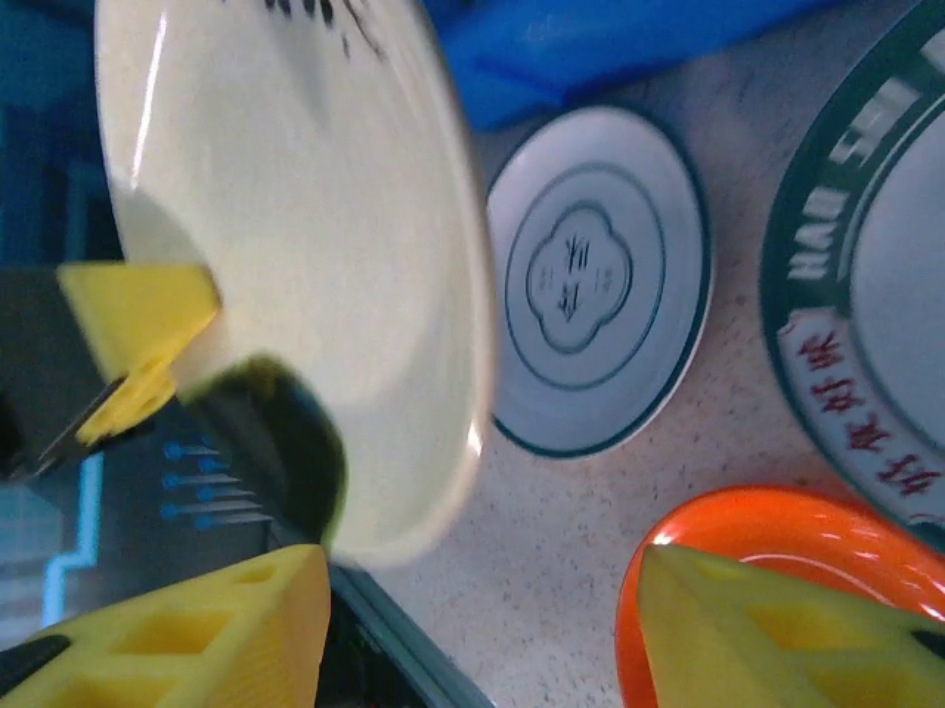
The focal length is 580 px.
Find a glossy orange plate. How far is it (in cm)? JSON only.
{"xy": [818, 539], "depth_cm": 19.3}
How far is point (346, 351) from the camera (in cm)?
14.0
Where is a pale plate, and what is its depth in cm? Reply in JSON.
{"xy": [595, 214], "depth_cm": 29.8}
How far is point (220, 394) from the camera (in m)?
0.178
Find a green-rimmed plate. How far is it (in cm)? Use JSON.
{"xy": [854, 247], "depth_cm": 19.3}
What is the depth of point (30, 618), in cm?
62.6
